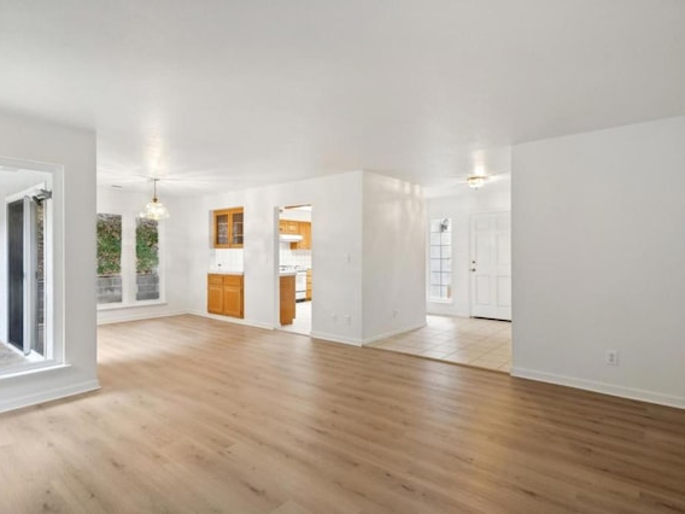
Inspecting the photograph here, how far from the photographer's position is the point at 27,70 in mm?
2634

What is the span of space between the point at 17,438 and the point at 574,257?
508 centimetres

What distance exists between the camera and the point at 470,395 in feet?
11.9

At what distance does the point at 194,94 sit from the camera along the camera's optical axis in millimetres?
3000

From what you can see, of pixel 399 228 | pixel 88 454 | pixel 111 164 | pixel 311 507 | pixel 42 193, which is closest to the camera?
pixel 311 507

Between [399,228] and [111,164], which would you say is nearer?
[111,164]

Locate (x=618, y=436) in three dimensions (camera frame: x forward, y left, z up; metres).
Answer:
(2.78, -2.06, -1.34)

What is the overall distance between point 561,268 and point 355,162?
2840 millimetres

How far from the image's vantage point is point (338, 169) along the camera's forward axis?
5610 millimetres

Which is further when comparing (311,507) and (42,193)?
(42,193)

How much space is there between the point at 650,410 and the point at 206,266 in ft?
25.0

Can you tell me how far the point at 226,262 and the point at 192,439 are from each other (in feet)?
19.7

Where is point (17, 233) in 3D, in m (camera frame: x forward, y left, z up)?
(3.82, 3.18, 0.23)

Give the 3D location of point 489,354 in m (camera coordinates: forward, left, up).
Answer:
(5.08, -1.99, -1.31)

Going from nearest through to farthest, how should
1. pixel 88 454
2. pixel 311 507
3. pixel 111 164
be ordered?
pixel 311 507 < pixel 88 454 < pixel 111 164

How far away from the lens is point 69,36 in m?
2.20

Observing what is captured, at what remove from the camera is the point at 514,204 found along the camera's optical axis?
428 cm

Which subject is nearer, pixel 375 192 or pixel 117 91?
pixel 117 91

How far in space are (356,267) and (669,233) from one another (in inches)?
144

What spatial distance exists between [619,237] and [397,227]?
327 centimetres

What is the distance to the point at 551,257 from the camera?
4.02 meters

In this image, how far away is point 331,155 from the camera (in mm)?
4795

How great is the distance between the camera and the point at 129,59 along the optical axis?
8.09 ft
